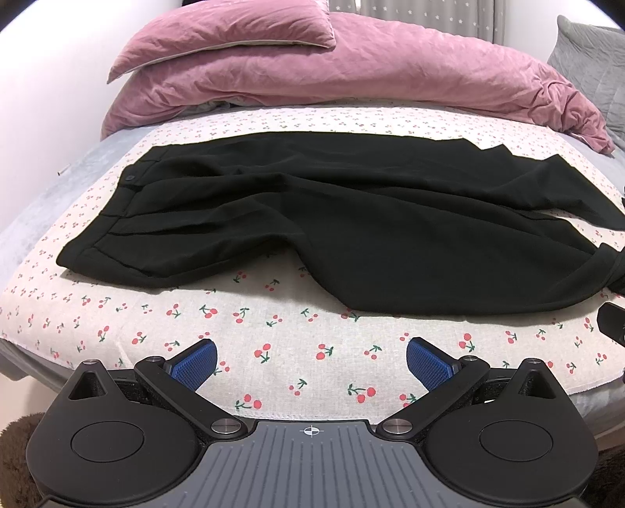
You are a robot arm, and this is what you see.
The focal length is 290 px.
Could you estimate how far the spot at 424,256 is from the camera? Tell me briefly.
That's 23.5 cm.
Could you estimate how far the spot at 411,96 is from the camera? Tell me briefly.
That's 62.6 cm.
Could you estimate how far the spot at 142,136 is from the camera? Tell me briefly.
That's 61.7 cm.
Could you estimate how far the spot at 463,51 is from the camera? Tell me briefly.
That's 56.0 cm.
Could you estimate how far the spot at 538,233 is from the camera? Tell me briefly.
That's 24.7 cm.
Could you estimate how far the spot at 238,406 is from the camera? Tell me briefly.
That's 16.2 cm.
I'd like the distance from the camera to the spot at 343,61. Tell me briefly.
It's about 57.0 cm away.
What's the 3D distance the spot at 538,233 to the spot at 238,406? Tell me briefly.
It's about 32.9 cm.
